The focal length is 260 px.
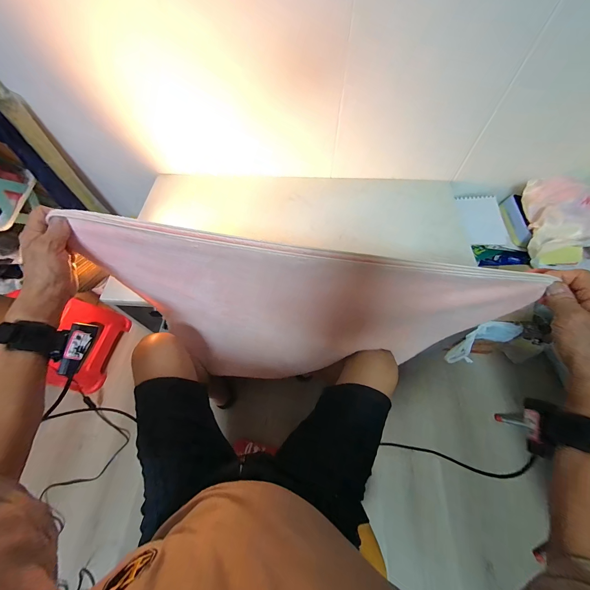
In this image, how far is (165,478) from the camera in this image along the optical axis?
47.8 cm

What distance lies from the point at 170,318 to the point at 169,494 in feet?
1.193

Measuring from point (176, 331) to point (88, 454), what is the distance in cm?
57.0

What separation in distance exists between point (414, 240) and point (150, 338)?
70.4cm

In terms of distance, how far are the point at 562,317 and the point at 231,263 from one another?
0.444 m

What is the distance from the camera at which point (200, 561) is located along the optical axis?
0.771 feet

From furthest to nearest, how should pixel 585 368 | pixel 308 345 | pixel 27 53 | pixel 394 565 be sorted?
pixel 27 53, pixel 394 565, pixel 308 345, pixel 585 368

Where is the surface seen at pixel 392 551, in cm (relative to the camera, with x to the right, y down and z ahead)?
(27.8, 73.3, 74.0)

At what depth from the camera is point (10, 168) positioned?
2.437 ft

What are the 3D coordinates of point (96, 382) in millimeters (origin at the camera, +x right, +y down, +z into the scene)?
(-723, 320, 942)

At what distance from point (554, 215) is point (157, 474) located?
1145mm

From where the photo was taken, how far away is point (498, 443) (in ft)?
2.950

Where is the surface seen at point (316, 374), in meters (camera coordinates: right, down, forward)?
(0.075, 0.278, 0.902)

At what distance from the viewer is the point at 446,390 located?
0.945 meters

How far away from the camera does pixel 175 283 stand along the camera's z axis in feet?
1.600

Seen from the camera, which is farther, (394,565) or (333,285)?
(394,565)

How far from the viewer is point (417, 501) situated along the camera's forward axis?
31.44 inches

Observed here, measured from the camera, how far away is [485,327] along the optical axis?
0.862 metres

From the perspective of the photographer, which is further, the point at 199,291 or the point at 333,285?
the point at 199,291

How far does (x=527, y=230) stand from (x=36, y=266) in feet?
3.752

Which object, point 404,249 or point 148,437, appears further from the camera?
point 404,249

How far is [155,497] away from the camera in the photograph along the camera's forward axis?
1.520 feet

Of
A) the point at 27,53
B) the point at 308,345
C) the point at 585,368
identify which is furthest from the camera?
the point at 27,53
